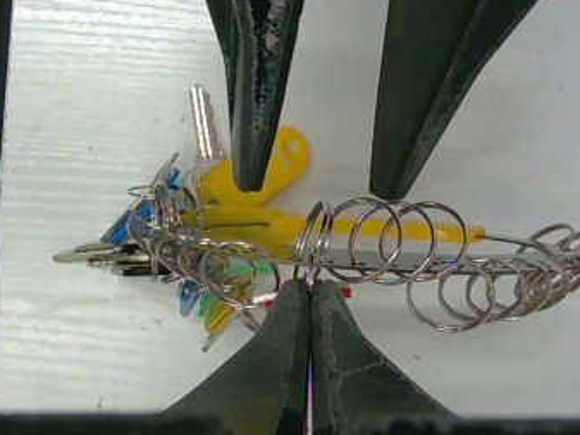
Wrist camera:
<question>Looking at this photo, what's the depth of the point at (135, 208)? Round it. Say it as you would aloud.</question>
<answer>Ten inches.</answer>
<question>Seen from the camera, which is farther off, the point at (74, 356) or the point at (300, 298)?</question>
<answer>The point at (74, 356).</answer>
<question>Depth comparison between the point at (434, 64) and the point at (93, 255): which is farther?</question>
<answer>The point at (93, 255).</answer>
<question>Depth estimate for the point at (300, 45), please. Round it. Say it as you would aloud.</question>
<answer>Eleven inches.</answer>
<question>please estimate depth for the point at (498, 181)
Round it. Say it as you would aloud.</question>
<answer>Eleven inches.</answer>
